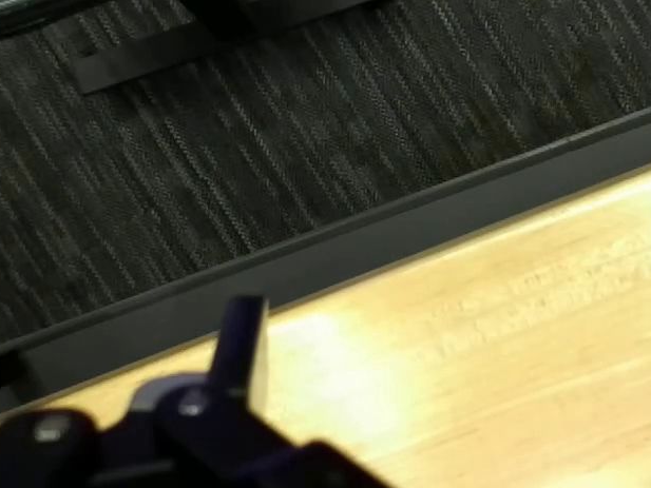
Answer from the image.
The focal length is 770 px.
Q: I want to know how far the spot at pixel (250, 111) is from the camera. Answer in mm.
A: 1330 millimeters
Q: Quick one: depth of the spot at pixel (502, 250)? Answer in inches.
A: 16.0 inches
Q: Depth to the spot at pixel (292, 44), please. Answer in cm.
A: 131.8 centimeters
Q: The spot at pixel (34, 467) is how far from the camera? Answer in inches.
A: 3.9 inches
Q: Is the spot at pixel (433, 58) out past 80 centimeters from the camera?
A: Yep
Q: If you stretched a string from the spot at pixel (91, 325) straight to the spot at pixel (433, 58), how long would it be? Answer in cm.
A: 74.9 centimeters
